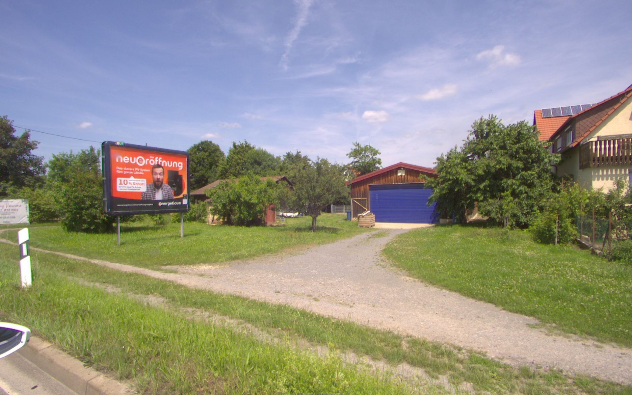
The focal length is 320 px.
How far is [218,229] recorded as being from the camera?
770 inches

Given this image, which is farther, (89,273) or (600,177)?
(600,177)

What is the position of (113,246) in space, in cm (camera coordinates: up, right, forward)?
(-162, -805, 1279)

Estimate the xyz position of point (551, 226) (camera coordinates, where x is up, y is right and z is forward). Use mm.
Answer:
(-848, 8968, 12310)

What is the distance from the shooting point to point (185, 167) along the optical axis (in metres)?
15.8

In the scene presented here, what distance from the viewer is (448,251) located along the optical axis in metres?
11.2

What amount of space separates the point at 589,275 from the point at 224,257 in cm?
1016

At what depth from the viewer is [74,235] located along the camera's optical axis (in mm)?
16493

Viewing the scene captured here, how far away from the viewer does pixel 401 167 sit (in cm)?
2733

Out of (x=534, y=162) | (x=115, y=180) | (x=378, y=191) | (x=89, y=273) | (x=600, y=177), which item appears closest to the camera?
(x=89, y=273)

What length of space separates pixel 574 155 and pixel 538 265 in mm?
14535

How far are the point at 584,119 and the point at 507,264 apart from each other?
14.8m

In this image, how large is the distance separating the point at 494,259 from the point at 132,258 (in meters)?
11.3

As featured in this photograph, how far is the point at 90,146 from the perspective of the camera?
135 ft

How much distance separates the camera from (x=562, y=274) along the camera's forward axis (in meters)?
7.52

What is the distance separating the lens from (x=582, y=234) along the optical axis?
1419cm

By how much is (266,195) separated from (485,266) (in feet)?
49.7

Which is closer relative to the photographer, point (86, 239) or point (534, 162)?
point (86, 239)

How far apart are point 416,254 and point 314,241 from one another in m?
6.09

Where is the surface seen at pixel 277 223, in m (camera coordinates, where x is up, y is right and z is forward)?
(-1.48, -3.09, 25.50)

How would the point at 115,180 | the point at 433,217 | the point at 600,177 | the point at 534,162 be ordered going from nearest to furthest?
the point at 115,180 < the point at 600,177 < the point at 534,162 < the point at 433,217

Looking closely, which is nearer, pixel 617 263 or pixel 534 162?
pixel 617 263

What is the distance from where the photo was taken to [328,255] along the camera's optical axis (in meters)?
12.0
